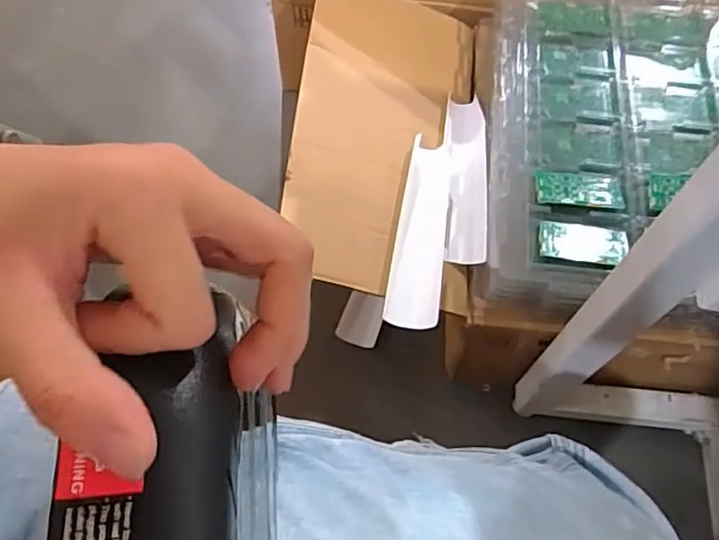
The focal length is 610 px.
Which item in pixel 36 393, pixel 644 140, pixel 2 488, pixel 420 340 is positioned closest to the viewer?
pixel 36 393

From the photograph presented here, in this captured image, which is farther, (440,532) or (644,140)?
(644,140)

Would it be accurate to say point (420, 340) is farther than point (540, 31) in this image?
Yes

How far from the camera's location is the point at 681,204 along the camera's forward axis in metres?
0.399

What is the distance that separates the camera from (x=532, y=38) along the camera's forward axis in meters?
0.777

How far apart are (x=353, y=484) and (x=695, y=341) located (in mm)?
539

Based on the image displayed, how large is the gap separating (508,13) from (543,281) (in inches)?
18.44

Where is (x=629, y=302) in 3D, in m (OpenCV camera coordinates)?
(0.214, 0.026, 0.481)

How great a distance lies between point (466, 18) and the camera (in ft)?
2.994

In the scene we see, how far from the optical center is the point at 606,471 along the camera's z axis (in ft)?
1.210

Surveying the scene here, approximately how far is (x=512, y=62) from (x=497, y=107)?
70 mm

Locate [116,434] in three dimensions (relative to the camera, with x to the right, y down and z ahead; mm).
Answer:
(-61, 41, 154)

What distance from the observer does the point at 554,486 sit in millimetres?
323

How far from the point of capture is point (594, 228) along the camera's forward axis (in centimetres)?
64.9

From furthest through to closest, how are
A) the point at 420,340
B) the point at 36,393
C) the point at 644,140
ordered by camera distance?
1. the point at 420,340
2. the point at 644,140
3. the point at 36,393

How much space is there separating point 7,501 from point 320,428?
0.155 m

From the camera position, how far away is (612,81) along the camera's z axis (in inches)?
29.30

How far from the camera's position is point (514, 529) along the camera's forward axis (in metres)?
0.295

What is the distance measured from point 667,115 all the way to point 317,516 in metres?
0.656

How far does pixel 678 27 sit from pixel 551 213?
0.346m

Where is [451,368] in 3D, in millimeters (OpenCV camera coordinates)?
(136, 144, 896)

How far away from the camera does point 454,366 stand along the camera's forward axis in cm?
88.9
